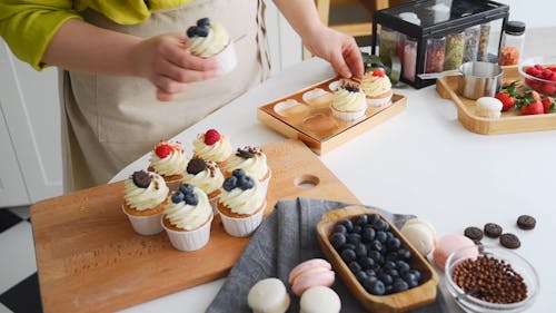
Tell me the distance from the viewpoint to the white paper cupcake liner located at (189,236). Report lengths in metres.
1.178 metres
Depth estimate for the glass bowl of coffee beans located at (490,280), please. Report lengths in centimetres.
108.9 centimetres
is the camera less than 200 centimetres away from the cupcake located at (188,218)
Yep
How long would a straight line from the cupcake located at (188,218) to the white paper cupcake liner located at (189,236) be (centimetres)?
2.4 centimetres
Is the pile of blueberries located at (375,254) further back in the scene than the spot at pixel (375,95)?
Nope
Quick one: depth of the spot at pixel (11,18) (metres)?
1.289 metres
